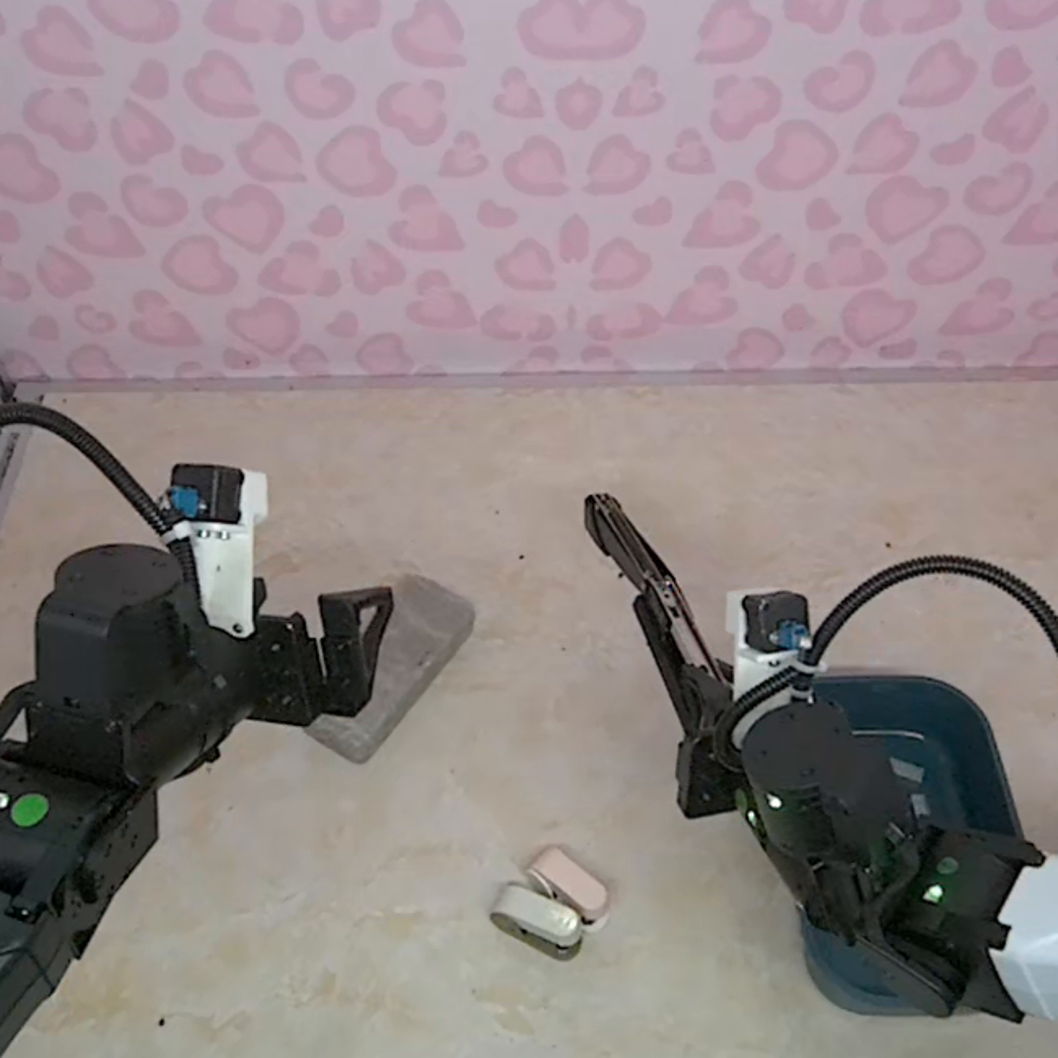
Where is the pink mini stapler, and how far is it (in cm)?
(563, 876), 87.7 cm
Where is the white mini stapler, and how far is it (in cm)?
(528, 915), 86.0 cm
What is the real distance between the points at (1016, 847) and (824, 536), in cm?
52.6
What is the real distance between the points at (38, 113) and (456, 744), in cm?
63.9
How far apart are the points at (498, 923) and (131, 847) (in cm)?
39.5
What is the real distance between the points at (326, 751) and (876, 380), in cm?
68.0
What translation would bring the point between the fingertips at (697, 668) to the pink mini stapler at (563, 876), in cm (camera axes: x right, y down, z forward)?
-8.8, 15.8, 5.5
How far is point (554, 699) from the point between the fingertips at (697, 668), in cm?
20.9
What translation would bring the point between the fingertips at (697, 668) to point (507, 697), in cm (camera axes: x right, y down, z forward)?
-12.9, 5.2, 18.7
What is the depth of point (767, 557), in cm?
109.3
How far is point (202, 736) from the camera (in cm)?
61.9
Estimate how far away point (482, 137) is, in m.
1.068
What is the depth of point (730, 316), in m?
1.211
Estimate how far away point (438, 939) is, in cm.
88.0
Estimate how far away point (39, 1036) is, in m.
0.842
